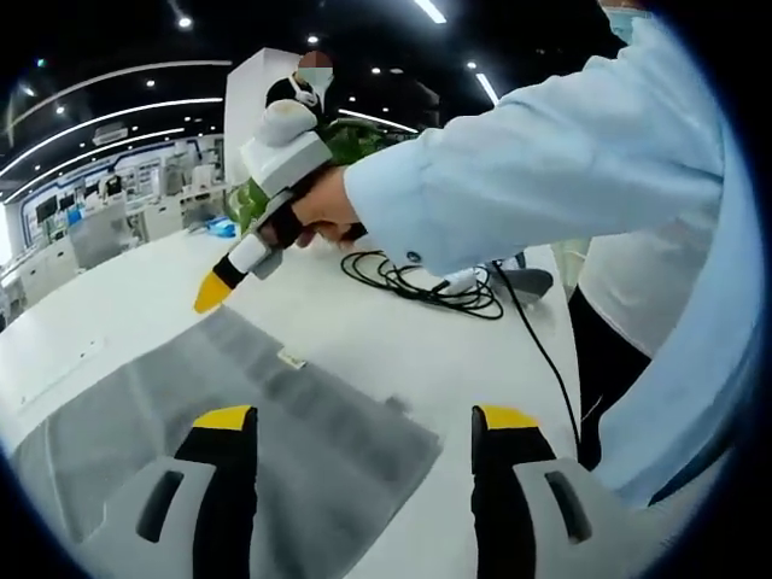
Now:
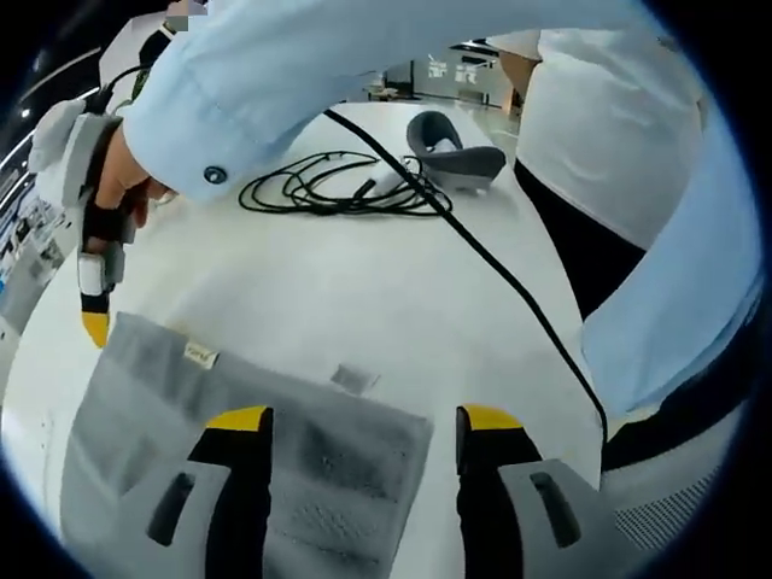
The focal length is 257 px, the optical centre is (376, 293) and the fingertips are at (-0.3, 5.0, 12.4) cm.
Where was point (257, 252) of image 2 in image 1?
[352, 309]
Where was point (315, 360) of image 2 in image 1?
[378, 386]
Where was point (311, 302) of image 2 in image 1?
[386, 352]
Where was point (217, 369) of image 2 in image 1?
[304, 372]
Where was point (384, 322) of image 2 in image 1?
[432, 377]
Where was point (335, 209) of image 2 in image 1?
[416, 296]
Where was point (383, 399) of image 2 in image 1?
[417, 420]
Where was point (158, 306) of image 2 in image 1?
[265, 317]
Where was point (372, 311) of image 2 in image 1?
[426, 369]
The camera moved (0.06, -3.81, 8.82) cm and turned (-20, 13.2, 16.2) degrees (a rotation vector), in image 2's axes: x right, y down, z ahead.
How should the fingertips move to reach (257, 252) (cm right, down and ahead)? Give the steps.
In image 1: (352, 309)
Lens distortion: too large to triangulate
Estimated depth ≈ 25.6 cm
Right of the camera ≈ -13.0 cm
Down from the camera ≈ -4.5 cm
Offset = (right, down, depth) − fingertips = (-13.0, -4.5, 25.6) − (-0.3, 5.0, 12.4) = (-12.7, -9.5, 13.2) cm
Between the fingers? no
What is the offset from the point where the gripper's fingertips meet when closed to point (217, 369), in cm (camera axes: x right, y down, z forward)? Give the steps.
In image 1: (304, 372)
Lens distortion: too large to triangulate
Estimated depth ≈ 16.6 cm
Right of the camera ≈ -12.4 cm
Down from the camera ≈ 5.9 cm
Offset = (right, down, depth) − fingertips = (-12.4, 5.9, 16.6) − (-0.3, 5.0, 12.4) = (-12.1, 0.9, 4.2) cm
Between the fingers? no
